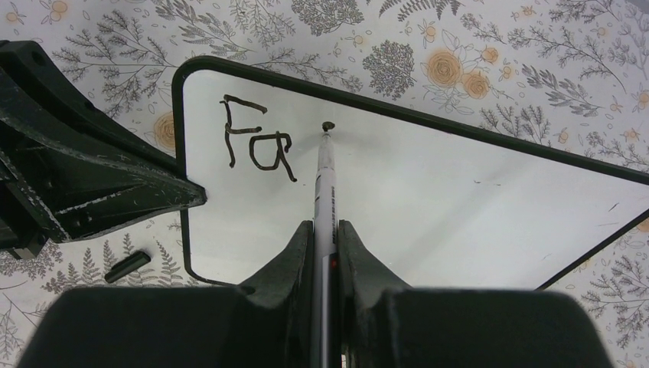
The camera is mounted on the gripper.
(1) Hey, which is nearer the camera, the point at (21,346) or the point at (361,163)?
Solution: point at (361,163)
(2) distance camera the point at (484,90)
Answer in centimeters.
Solution: 36.4
(3) From the camera, how far is the point at (306,231) in centimeters?
Solution: 12.6
(4) From this vantage point, how far off is the point at (598,135) in centimeters?
Solution: 38.0
(5) I'm trying to figure out how much farther back the point at (610,341) is than the point at (427,227). Any idea in centimeters?
Solution: 14.7
(6) need distance the point at (21,346) to the point at (427,227)
Answer in centimeters.
Solution: 38.1
